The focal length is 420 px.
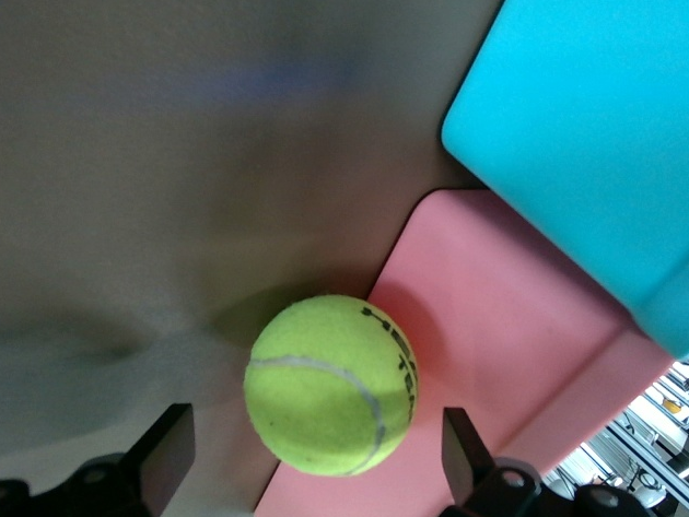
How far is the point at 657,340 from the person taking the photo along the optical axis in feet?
0.350

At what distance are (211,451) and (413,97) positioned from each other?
7.20 inches

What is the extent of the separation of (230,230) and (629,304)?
0.112 m

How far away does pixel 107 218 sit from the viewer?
98 millimetres

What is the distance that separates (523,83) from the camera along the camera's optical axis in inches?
4.89

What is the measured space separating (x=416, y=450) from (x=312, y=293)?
8.2cm

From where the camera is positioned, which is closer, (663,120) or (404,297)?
(663,120)

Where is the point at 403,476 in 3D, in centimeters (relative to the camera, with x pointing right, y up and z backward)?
(2.6, -9.8, -18.8)

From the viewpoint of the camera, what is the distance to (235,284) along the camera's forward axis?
13.9 centimetres

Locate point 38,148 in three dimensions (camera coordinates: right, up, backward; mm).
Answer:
(-58, 21, -81)

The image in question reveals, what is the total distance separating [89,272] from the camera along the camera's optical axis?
0.340 feet

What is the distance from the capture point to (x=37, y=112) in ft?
0.253

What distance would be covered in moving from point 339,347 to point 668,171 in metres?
0.100

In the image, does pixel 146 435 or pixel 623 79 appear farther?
pixel 146 435

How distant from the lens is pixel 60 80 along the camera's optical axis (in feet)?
0.250

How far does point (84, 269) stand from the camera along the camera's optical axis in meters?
0.102

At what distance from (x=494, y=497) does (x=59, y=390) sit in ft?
0.398

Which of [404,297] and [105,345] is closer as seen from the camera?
[105,345]

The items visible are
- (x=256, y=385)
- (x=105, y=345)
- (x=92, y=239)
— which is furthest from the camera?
(x=256, y=385)

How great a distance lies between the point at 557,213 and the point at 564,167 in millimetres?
13

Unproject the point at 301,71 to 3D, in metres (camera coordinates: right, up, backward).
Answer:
(-0.011, 0.046, -0.104)

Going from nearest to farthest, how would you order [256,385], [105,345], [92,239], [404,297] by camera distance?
[92,239] < [105,345] < [256,385] < [404,297]

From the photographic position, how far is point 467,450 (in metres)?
0.118
